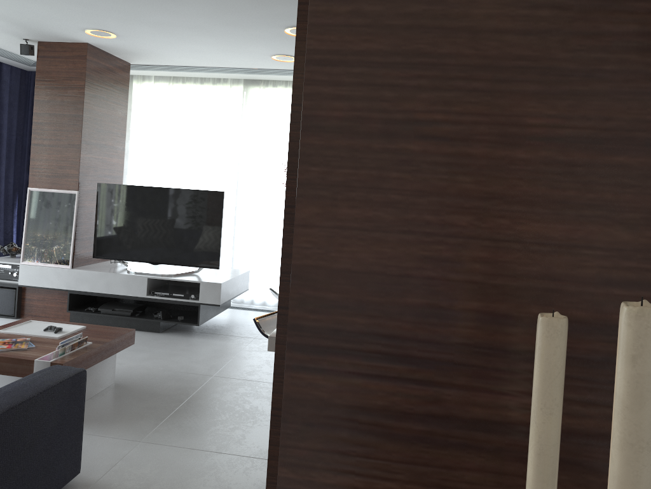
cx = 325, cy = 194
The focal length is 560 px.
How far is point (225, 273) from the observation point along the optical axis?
17.7 ft

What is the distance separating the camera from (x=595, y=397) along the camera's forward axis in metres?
0.46

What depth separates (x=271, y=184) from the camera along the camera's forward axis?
631cm

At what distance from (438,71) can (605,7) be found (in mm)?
142

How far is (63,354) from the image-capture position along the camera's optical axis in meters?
3.13

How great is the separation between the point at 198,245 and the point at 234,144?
1.73m

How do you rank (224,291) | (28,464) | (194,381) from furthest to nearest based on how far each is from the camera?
(224,291) > (194,381) > (28,464)

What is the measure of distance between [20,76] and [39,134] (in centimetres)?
194

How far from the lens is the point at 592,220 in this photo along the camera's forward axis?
460 mm

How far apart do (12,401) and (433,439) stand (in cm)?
208

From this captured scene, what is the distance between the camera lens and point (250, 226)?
639 centimetres

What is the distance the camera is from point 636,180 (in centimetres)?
46

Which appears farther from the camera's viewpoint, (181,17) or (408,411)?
(181,17)

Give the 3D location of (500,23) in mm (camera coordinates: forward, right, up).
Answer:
(472, 147, 144)

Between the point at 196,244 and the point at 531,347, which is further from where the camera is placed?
the point at 196,244

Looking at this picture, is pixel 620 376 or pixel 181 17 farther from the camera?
pixel 181 17

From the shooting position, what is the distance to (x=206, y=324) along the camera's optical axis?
17.7ft

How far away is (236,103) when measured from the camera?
6440 mm

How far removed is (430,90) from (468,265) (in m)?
0.15

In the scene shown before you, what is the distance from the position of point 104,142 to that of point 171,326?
1896 millimetres

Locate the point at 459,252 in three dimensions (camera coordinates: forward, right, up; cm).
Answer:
(48, 11, -5)

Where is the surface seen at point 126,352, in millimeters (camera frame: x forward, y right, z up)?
(4368, -1545, -1228)

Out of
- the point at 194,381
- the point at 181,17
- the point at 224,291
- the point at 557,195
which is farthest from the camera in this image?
the point at 224,291
